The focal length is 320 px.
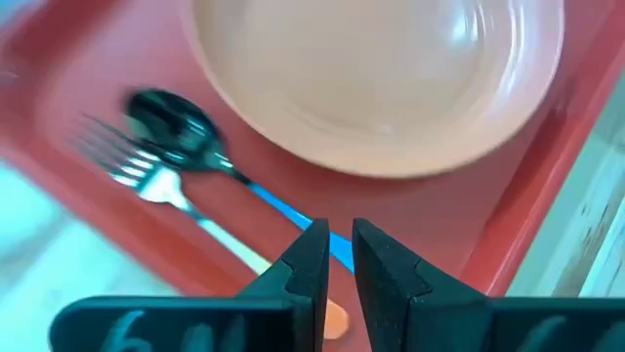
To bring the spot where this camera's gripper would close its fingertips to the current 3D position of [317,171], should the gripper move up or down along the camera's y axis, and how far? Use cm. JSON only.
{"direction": "up", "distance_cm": 2.4}

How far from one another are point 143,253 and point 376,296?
156 millimetres

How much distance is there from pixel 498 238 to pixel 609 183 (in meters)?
0.11

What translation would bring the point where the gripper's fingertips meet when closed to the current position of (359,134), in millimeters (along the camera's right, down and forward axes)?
(20, -49, 104)

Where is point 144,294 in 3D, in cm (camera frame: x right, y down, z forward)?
(-10.7, 7.3, 19.8)

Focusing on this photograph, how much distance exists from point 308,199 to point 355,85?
87mm

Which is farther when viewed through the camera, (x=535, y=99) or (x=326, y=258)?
(x=535, y=99)

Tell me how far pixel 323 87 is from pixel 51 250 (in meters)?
0.20

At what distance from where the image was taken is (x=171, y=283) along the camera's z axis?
0.18 metres

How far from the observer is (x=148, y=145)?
19.9 centimetres

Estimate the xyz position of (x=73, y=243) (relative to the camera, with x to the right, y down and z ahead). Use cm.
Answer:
(-15.3, 4.1, 19.9)

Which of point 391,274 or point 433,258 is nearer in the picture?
point 391,274

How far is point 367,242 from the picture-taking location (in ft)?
0.28

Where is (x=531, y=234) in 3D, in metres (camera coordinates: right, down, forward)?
(0.138, 0.035, 0.199)

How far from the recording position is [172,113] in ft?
0.62

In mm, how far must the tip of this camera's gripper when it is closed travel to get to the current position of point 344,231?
103

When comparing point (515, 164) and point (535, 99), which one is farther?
point (515, 164)

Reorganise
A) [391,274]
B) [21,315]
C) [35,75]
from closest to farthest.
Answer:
[391,274], [21,315], [35,75]

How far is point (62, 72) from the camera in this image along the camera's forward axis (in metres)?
0.21

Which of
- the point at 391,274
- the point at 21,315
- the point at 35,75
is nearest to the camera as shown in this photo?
the point at 391,274

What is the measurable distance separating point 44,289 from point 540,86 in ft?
1.10

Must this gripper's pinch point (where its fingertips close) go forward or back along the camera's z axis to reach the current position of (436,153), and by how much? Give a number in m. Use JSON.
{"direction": "forward", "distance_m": 0.086}

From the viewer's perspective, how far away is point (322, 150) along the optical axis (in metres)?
0.19

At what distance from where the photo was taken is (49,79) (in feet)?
0.70

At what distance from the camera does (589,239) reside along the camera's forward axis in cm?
22.4

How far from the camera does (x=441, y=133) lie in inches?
8.25

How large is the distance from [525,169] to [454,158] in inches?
2.94
